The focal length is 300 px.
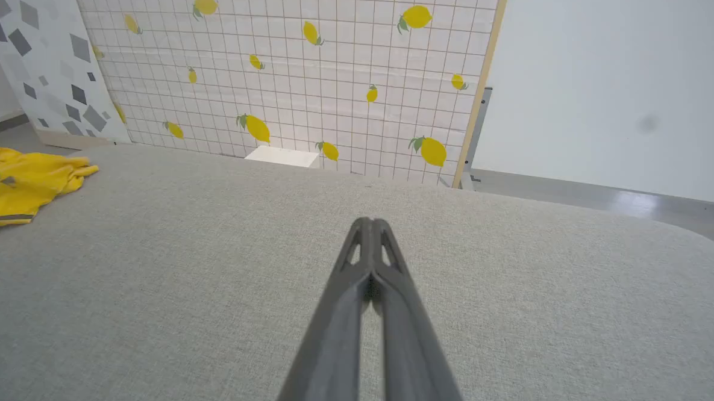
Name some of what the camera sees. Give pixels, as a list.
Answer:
- garment (15, 181)

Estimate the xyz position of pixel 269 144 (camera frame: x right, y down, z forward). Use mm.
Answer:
(-309, -197, 1056)

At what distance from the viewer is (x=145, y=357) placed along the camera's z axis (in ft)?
0.717

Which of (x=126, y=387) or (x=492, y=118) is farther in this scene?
(x=492, y=118)

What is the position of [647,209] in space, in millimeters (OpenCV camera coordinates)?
(1073, 32, 1051)

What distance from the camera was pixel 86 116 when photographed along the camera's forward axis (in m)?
1.178

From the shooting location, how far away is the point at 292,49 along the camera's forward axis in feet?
2.808

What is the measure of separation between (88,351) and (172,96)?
1.041 m

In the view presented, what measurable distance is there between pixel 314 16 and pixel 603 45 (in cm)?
82.9

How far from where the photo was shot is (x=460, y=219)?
1.223 feet

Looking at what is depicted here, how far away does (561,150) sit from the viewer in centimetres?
101.0

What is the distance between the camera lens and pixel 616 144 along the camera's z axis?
960 millimetres

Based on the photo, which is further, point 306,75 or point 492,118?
point 492,118

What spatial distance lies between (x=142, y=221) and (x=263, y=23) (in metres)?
0.719

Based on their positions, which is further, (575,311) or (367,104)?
(367,104)

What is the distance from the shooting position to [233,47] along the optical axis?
888 mm

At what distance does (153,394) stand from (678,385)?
38.4 centimetres

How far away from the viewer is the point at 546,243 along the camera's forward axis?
0.341 meters
